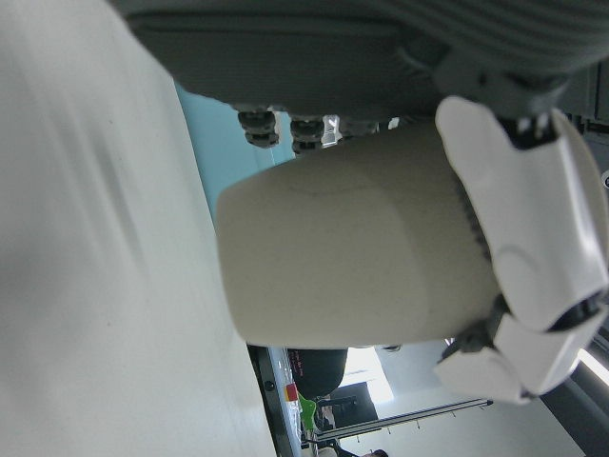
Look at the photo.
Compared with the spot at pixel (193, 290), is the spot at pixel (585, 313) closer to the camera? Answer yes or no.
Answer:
Yes.
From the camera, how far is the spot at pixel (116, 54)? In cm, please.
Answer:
About 31.0 centimetres.
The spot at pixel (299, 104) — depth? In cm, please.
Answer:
About 9.3 centimetres.
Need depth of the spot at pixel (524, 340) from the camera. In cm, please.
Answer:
About 8.9 centimetres.
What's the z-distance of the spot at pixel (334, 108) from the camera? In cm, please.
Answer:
About 9.4 centimetres.
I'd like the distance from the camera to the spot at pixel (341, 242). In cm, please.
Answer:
About 11.0 centimetres.
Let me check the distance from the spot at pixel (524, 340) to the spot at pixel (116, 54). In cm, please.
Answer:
About 31.8 centimetres.
